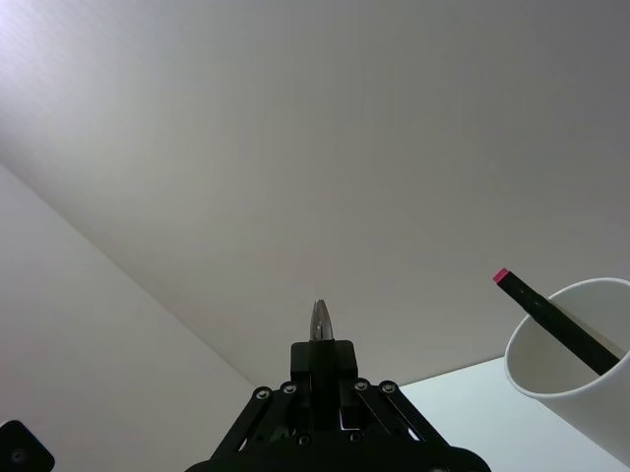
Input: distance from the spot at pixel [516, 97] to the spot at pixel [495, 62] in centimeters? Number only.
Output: 3.1
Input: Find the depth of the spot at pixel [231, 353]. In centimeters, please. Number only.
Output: 83.4
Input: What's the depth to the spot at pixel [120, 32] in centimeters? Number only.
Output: 42.8
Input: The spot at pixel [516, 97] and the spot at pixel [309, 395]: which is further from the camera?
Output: spot at pixel [516, 97]
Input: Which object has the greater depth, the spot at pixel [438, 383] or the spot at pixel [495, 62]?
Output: spot at pixel [438, 383]
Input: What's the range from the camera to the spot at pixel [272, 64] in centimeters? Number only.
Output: 36.9
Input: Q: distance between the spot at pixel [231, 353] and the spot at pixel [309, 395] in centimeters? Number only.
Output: 73.2
